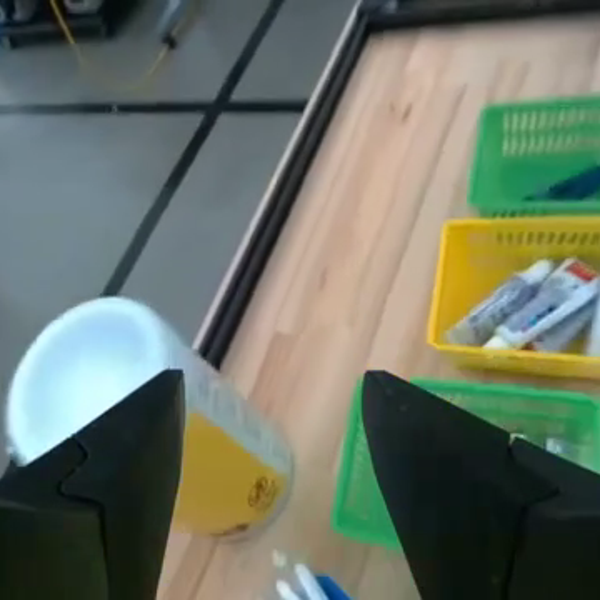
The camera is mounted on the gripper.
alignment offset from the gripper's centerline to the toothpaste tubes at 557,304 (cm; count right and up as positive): +22.8, -7.7
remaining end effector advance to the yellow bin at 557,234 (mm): 297
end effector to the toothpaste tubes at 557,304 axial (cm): 27.0
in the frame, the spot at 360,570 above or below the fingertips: below
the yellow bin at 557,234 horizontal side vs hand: right
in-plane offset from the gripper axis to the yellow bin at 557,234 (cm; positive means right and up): +23.4, -3.1
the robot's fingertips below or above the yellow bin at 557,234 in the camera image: below
